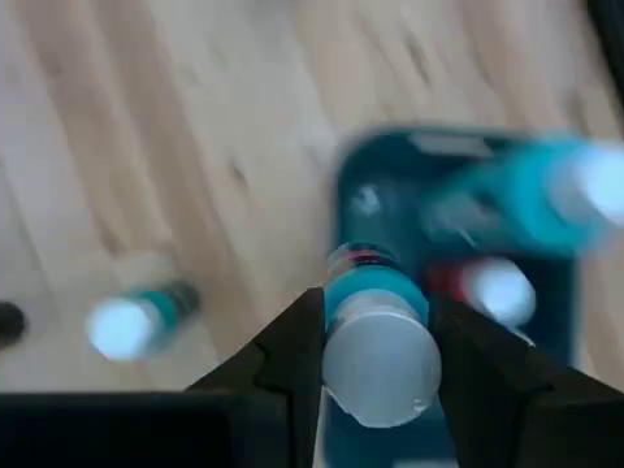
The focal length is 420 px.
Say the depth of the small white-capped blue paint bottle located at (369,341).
about 3.4 in
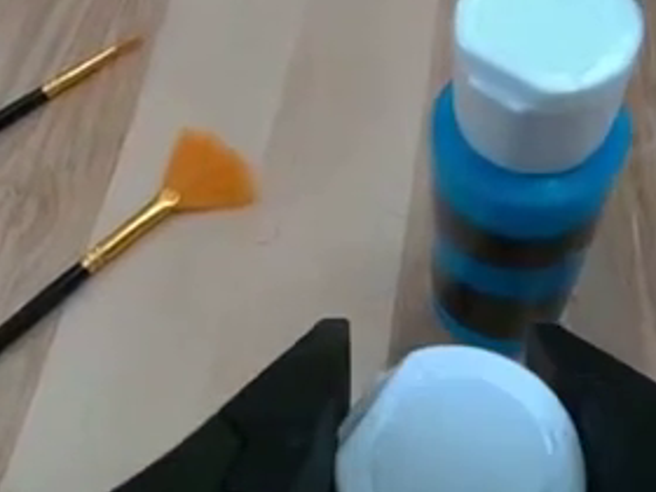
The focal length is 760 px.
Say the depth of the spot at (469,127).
about 4.6 in
